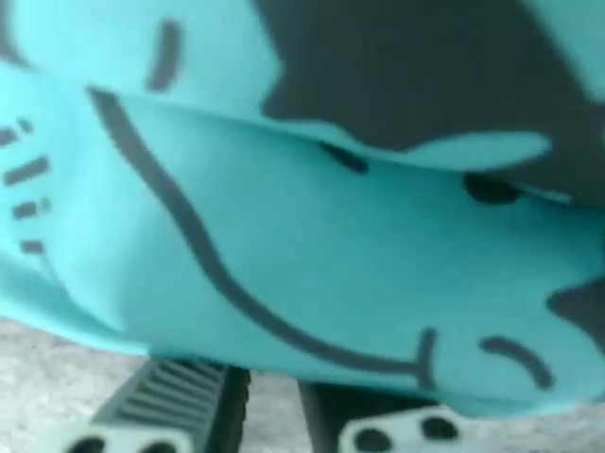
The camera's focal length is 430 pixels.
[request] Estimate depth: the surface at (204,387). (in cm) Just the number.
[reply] 9
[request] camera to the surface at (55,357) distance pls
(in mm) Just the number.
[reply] 145
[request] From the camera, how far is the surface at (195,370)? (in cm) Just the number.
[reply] 9
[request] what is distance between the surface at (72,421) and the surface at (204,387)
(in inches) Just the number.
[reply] 5
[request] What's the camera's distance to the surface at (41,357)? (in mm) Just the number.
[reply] 146
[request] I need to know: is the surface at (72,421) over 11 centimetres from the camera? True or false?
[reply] true
